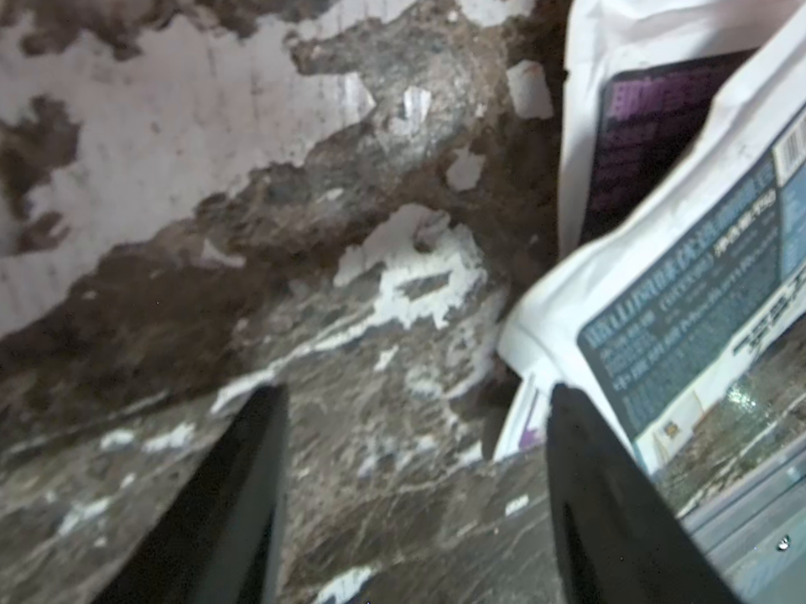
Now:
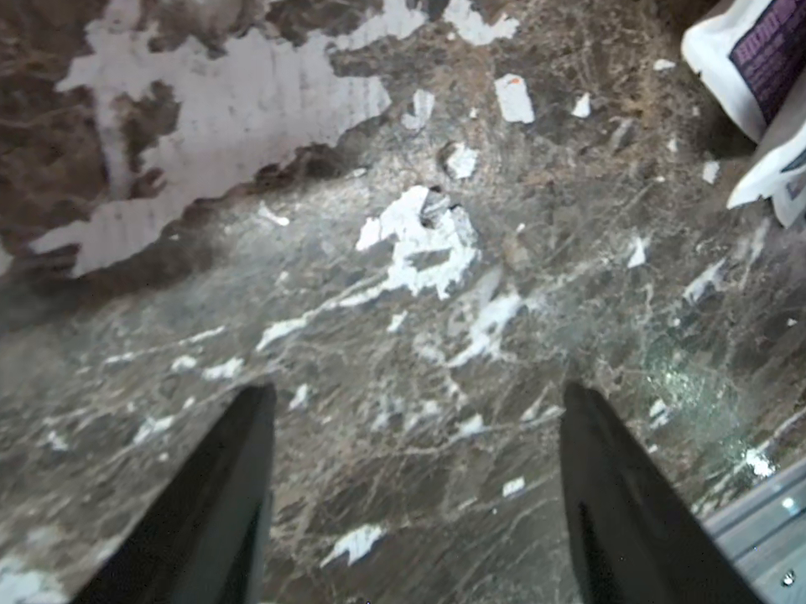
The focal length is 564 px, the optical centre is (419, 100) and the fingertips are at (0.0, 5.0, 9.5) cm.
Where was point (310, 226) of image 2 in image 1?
[273, 264]
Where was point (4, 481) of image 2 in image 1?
out of view
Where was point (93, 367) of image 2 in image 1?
out of view
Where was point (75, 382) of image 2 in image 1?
out of view
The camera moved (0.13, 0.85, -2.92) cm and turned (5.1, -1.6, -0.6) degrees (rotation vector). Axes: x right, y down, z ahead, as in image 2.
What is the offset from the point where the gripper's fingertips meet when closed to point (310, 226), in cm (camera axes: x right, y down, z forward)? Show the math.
Match in image 1: (273, 264)
Lens distortion: small
Without the rotation = (273, 264) rotated by (-5.1, 1.6, 0.6) degrees = (284, 317)
Parallax in y = 317 − 226 = 91 px
Pixels from centre = 317 − 100 = 217 px
Depth = (focal length × move down − pixels from centre × move ahead) / parallax = (564 × 0.85 − 217 × (-2.92)) / 91 = (479.4 − (-633.64)) / 91 = 1113.04 / 91 = 12.2 cm
Right of the camera = (x − centre x) × depth / focal length = (310 − 419) × 12.2 / 564 = -2.4 cm
Down from the camera = (y − centre y) × depth / focal length = (226 − 100) × 12.2 / 564 = 2.7 cm
Offset = (right, down, depth) − fingertips = (-2.4, 2.7, 12.2) − (0.0, 5.0, 9.5) = (-2.4, -2.3, 2.7) cm
Would the fingertips close on that exact spot? no
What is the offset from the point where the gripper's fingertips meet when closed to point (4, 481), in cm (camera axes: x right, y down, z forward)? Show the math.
Match in image 1: out of view, so can't triangulate
Depth ≈ 11.1 cm
Right of the camera ≈ -8.2 cm
Down from the camera ≈ 7.0 cm
Offset = (right, down, depth) − fingertips = (-8.2, 7.0, 11.1) − (0.0, 5.0, 9.5) = (-8.2, 2.0, 1.6) cm
Would the fingertips close on that exact spot? no
